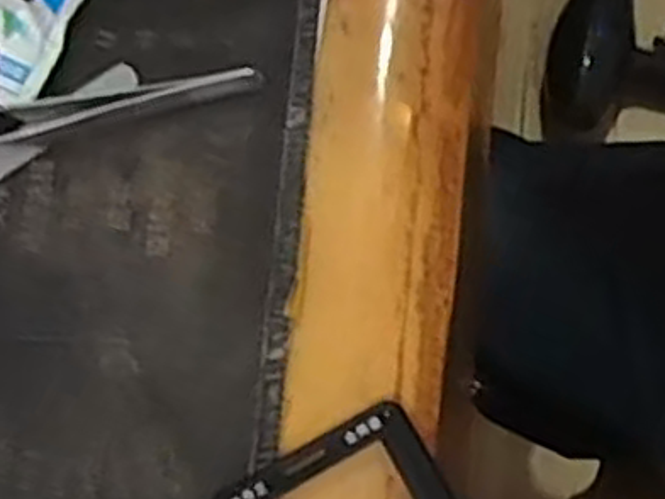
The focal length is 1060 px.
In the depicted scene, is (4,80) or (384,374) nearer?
(384,374)

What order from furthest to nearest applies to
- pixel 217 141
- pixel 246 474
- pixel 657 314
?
pixel 657 314, pixel 217 141, pixel 246 474

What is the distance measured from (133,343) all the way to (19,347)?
30mm

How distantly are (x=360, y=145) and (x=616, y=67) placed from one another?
83.0 centimetres

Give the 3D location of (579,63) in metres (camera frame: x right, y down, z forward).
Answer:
(0.250, -0.190, 1.060)

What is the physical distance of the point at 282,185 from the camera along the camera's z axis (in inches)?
11.58

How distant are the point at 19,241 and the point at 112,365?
44 millimetres

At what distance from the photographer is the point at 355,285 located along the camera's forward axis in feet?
0.940

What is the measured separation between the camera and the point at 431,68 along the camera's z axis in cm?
30.5

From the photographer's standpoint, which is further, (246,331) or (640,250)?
(640,250)

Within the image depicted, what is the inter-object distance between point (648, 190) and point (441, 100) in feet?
0.921

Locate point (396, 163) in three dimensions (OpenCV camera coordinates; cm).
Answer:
(1.8, -2.4, 29.7)

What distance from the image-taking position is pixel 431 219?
0.296 meters

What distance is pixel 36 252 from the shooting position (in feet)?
0.994

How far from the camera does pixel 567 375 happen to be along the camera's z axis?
22.05 inches

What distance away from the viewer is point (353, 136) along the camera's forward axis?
0.976 feet

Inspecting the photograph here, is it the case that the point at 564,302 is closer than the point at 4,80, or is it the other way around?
the point at 4,80

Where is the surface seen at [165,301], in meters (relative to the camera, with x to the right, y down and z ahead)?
(-0.043, 0.014, 0.292)

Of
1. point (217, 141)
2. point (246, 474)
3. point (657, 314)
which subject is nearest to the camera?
point (246, 474)

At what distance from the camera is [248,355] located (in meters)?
0.282

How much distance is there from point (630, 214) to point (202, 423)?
33.5 centimetres

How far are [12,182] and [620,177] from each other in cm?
34.1

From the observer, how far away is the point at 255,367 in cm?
28.1
